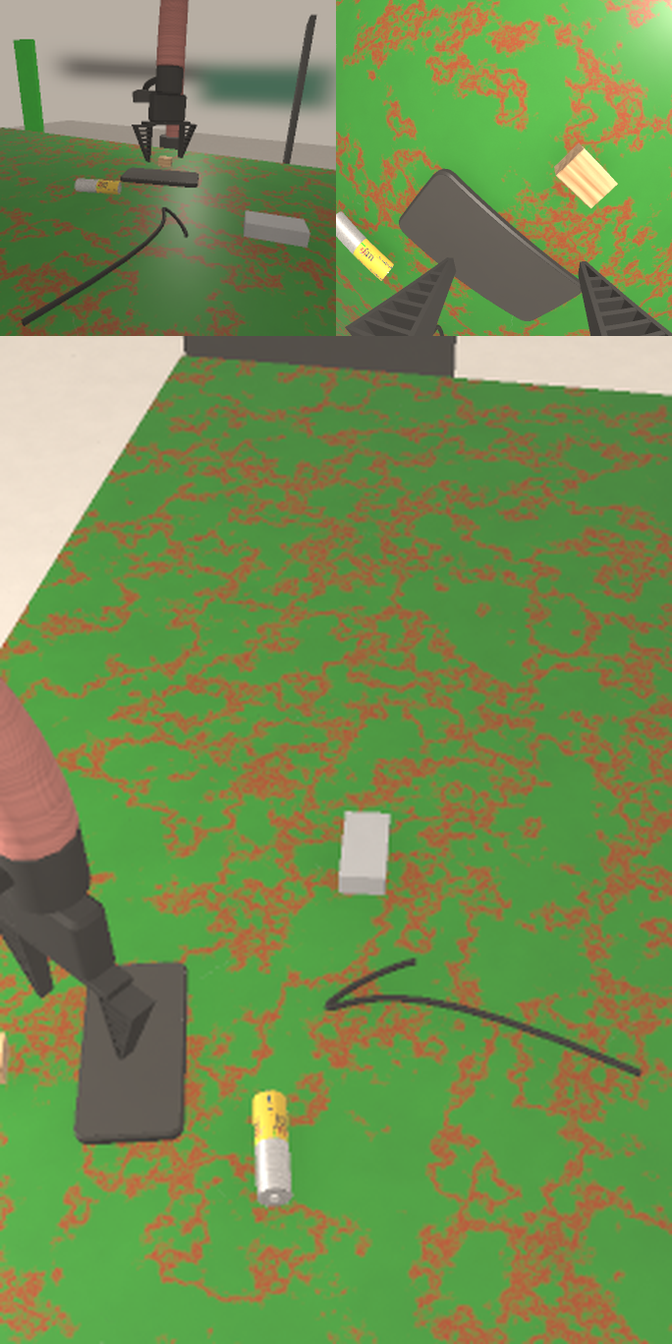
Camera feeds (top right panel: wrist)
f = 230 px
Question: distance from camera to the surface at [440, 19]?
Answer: approx. 12.0 cm

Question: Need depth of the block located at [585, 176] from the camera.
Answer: approx. 11.6 cm

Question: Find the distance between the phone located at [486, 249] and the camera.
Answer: approx. 15.1 cm

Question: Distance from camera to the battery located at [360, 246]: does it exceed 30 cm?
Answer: no

